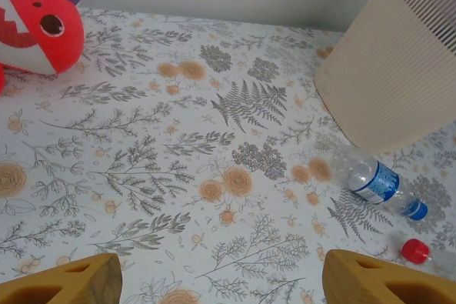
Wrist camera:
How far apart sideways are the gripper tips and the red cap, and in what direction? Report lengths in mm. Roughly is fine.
right 267 millimeters
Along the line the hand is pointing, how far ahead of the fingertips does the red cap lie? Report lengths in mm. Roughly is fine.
~245 millimeters
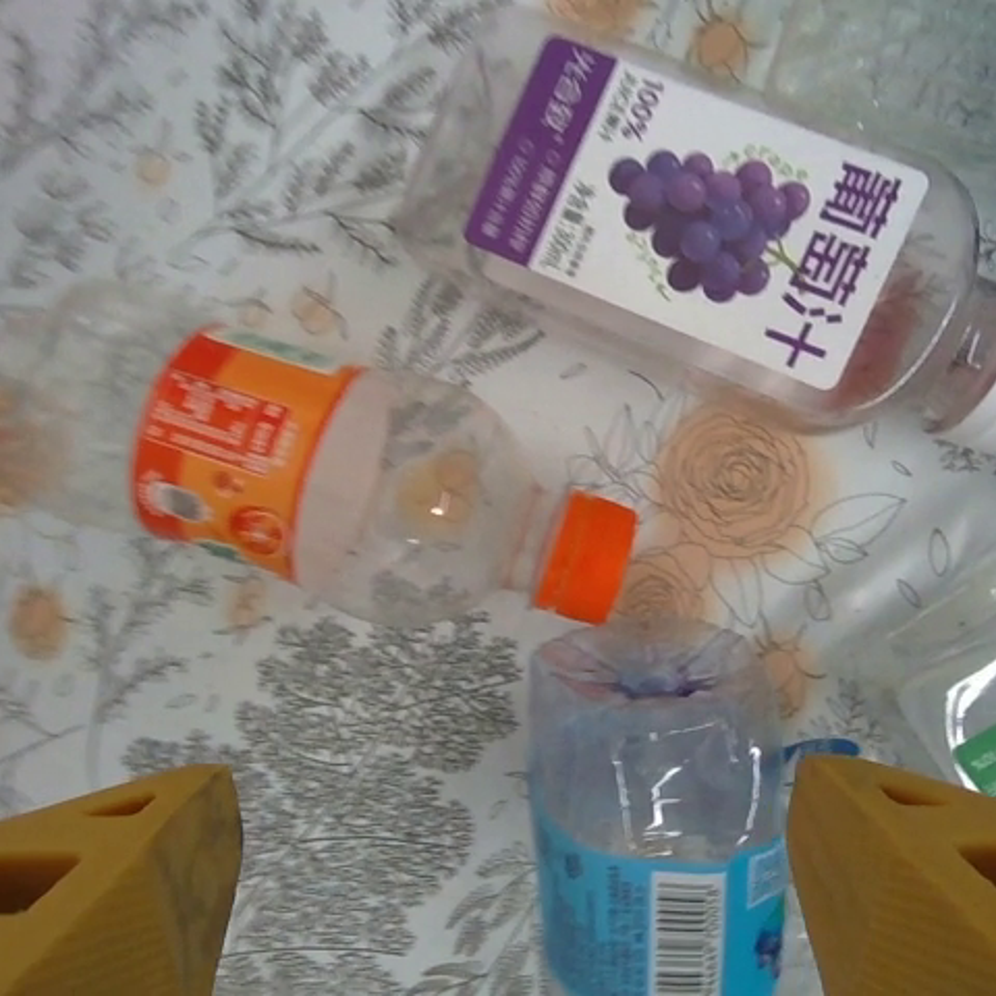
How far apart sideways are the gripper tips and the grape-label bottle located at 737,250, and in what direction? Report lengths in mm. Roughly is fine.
right 51 millimeters
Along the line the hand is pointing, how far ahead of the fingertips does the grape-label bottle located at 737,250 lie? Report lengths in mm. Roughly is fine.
~122 millimeters
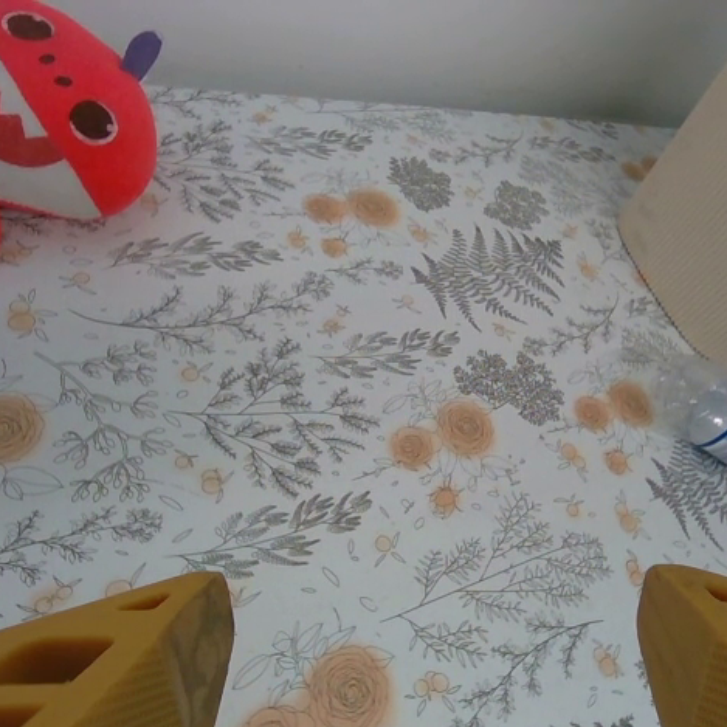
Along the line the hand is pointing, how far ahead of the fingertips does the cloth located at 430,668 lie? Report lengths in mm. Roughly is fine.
~152 millimeters
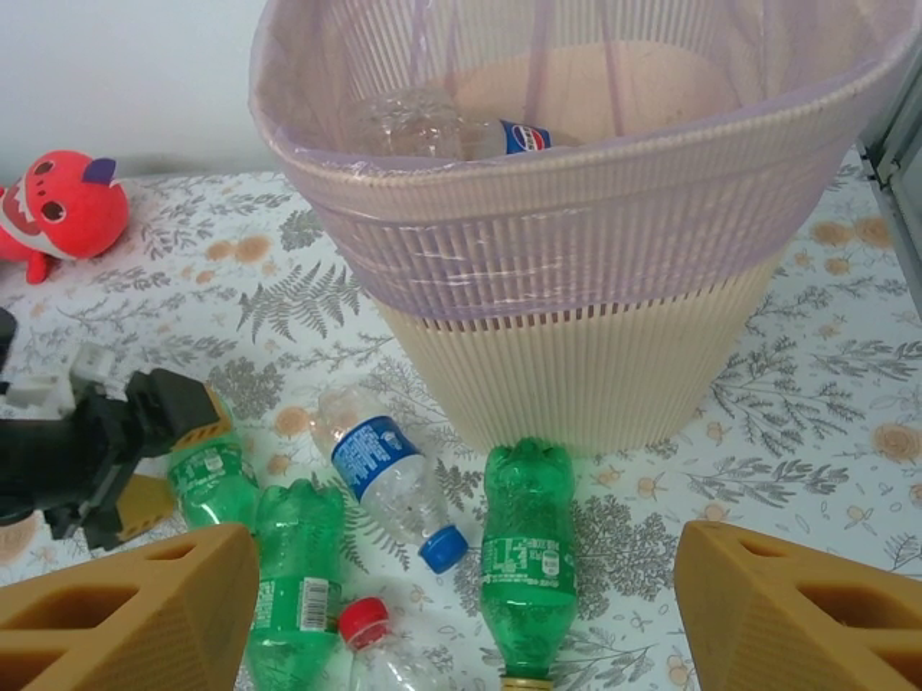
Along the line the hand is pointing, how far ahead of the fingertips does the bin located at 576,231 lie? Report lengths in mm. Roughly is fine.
~132 millimeters
